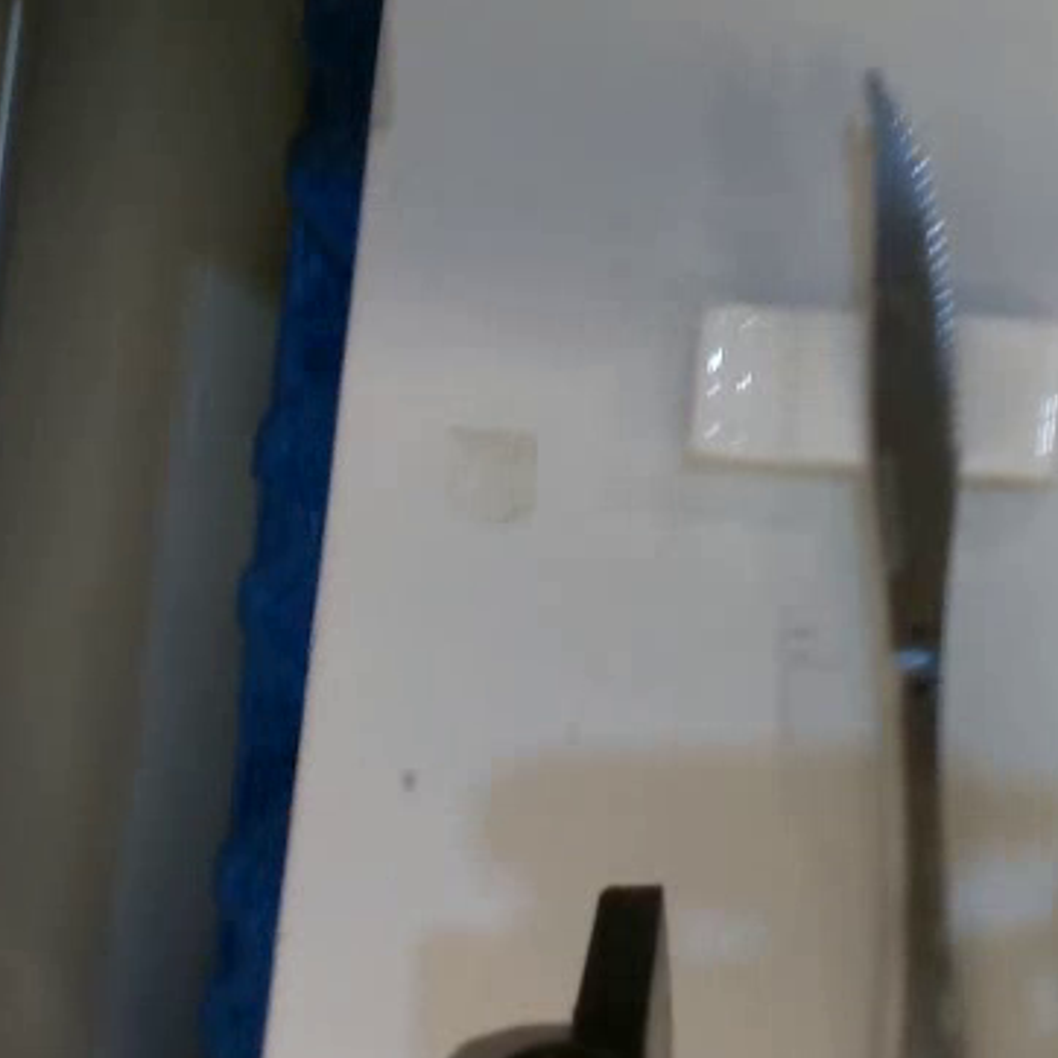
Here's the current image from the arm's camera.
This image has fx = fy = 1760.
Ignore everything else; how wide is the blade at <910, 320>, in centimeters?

1.6 cm.

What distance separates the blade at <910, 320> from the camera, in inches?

13.6 in.

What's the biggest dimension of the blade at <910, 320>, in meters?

0.107 m.

